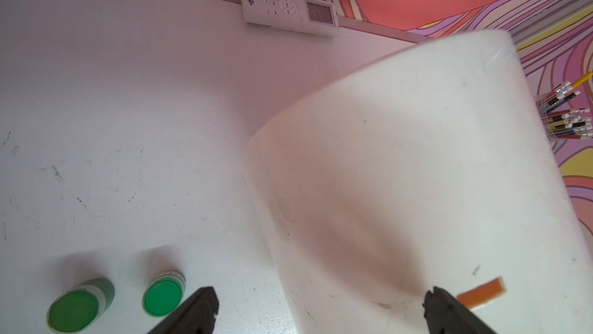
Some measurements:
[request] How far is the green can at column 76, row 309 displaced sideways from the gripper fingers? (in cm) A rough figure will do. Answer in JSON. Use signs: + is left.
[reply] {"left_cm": 20}
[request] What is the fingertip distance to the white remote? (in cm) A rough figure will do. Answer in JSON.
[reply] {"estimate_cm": 36}
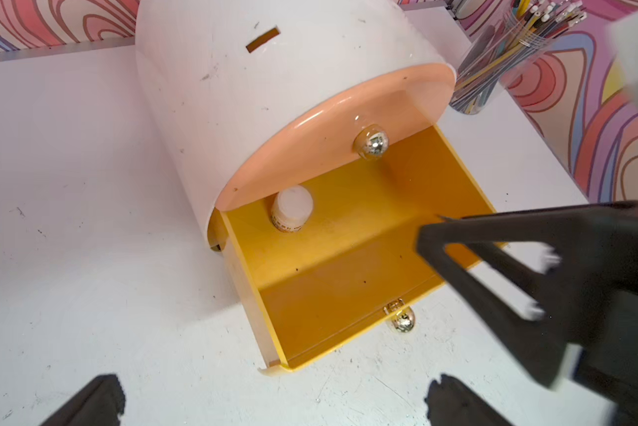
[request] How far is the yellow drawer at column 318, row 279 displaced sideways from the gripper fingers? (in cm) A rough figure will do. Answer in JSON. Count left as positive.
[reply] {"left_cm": -4}
